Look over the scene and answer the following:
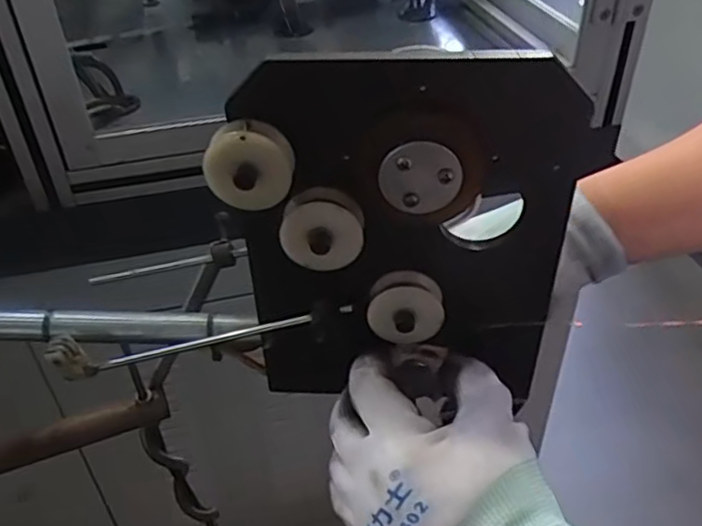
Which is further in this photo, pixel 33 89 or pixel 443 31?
pixel 443 31

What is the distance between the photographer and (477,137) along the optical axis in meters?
0.29

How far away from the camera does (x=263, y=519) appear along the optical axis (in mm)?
1061

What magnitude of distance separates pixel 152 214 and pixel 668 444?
4.209 ft

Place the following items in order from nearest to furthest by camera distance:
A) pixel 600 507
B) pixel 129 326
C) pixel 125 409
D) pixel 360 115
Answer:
pixel 360 115 < pixel 129 326 < pixel 125 409 < pixel 600 507

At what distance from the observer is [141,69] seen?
107.8 centimetres

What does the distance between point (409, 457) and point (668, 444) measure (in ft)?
4.56

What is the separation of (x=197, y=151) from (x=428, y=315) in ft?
1.33

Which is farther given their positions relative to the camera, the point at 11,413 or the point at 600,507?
the point at 600,507

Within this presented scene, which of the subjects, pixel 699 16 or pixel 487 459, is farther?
pixel 699 16

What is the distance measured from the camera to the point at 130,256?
0.72 m

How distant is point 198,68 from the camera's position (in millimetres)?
1137

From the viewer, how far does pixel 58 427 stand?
54.9 centimetres

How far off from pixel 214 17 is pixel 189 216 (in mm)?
499

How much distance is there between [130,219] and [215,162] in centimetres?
44.1

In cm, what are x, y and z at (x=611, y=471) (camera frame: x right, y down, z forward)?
(57.2, 45.9, 146.3)

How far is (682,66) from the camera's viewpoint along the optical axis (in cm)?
153.6

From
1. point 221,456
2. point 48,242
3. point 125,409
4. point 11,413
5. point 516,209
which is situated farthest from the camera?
point 221,456

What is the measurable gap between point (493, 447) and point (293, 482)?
784mm

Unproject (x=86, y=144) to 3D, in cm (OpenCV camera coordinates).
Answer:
(-25.5, -11.4, 63.1)

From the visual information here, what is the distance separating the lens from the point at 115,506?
923mm

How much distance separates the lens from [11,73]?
0.59 m

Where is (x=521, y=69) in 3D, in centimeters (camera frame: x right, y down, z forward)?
(6.9, -7.8, 26.9)
